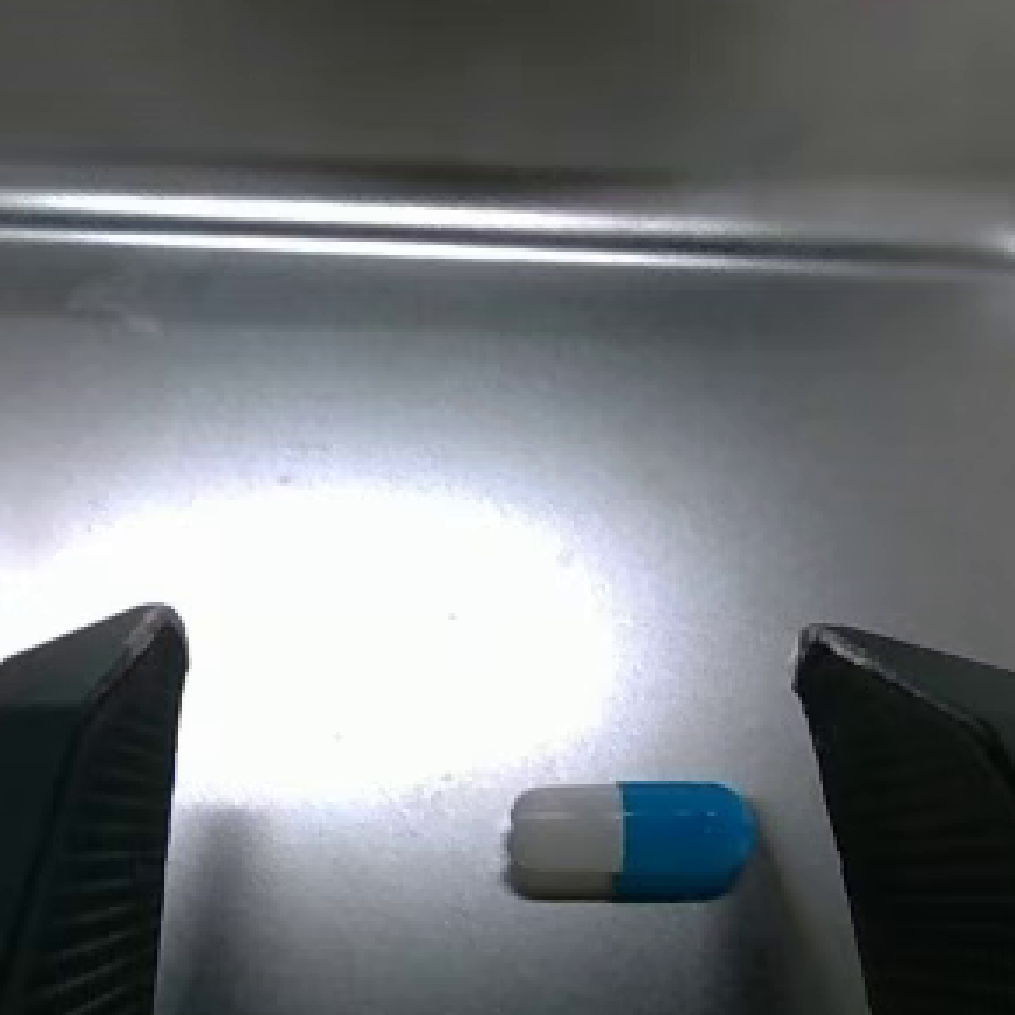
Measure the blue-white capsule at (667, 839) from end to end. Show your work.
Actual size ~ 2.0 cm
Edges: (512, 839), (754, 839)
Size in pixels = 754 - 512 = 242 px
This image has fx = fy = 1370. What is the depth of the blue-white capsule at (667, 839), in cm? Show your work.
Distance from the camera = focal length * actual size / size in pixels = 1370 * 2.0 / 242 = 11.3 cm
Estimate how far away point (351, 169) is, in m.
0.142
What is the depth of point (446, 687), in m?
0.124
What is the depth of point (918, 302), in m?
0.140
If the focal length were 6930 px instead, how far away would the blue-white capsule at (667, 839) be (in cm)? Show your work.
Distance from the camera = focal length * actual size / size in pixels = 6930 * 2.0 / 242 = 57.3 cm
